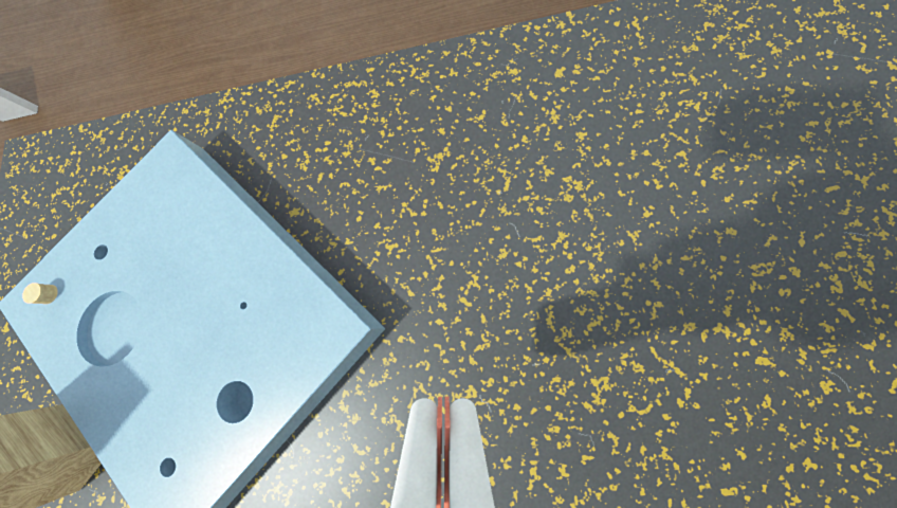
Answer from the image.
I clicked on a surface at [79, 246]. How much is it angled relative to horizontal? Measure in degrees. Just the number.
0
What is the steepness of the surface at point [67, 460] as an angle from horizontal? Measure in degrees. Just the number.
90
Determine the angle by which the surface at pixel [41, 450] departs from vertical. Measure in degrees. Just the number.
0
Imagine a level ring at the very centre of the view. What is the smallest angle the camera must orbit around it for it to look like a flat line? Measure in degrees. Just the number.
76
